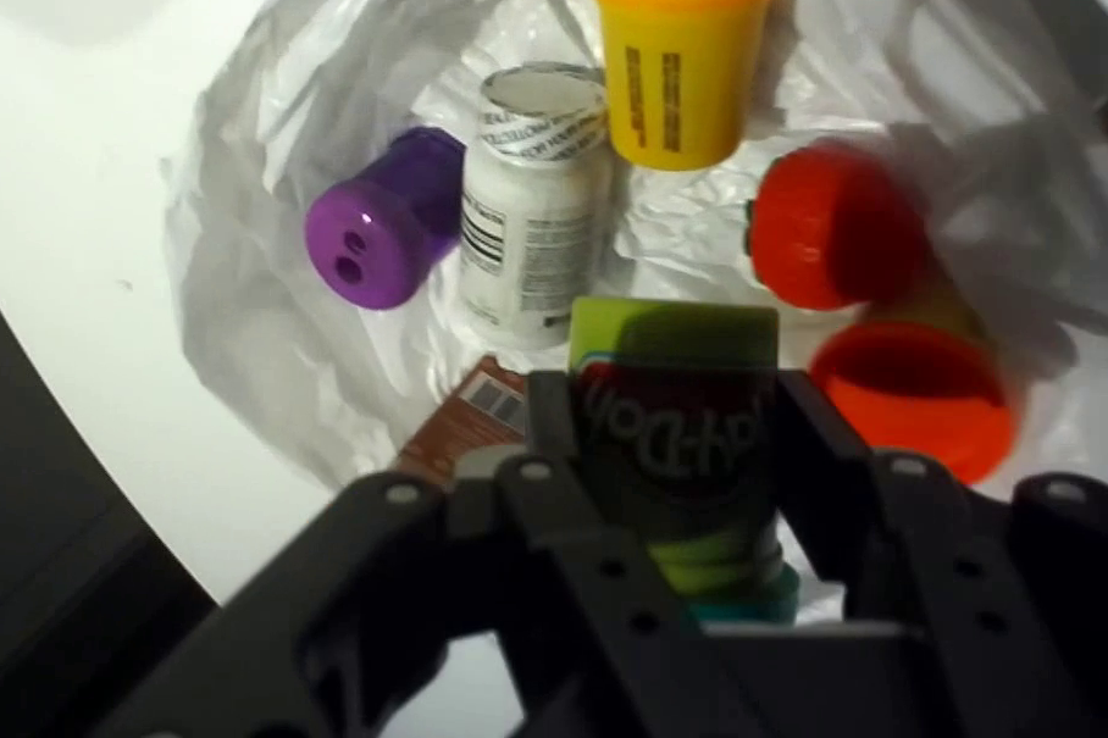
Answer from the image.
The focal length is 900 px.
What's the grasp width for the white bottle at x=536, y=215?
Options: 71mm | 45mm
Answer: 45mm
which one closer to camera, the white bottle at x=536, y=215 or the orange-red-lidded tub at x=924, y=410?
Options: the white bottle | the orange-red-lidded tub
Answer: the orange-red-lidded tub
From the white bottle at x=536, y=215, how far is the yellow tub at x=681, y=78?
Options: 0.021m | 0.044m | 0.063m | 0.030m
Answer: 0.063m
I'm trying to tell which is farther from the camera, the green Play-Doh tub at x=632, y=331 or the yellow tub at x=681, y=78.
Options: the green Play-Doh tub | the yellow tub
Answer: the yellow tub
